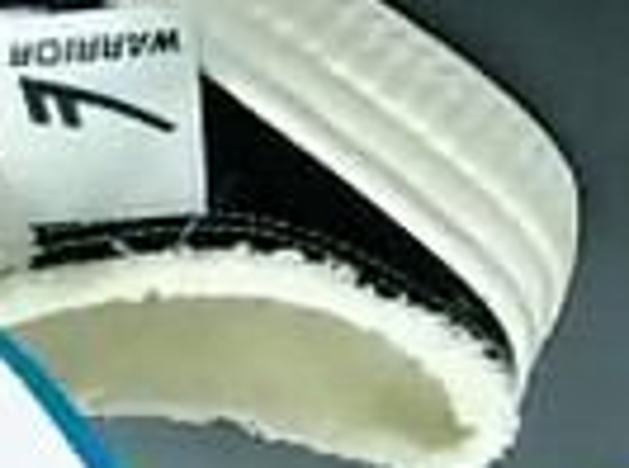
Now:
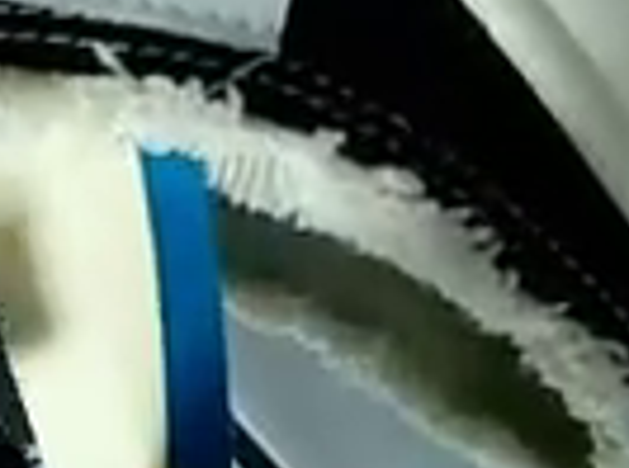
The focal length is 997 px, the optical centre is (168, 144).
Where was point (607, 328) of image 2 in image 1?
[435, 306]
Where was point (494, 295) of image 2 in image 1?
[362, 303]
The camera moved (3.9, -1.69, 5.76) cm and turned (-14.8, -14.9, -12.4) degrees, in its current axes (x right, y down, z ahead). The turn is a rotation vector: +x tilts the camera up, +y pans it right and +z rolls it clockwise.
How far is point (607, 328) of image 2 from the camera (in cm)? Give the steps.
Match in image 1: (435, 306)
Lens distortion: too large to triangulate
Depth by eye ~ 8.9 cm
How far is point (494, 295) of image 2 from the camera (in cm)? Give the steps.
Match in image 1: (362, 303)
Lens distortion: too large to triangulate
Depth by eye ~ 8.9 cm
